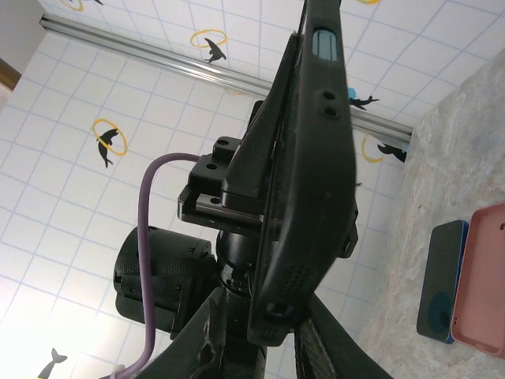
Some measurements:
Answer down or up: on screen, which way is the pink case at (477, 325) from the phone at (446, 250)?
down
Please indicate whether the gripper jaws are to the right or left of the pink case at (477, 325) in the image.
left
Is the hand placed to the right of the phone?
no
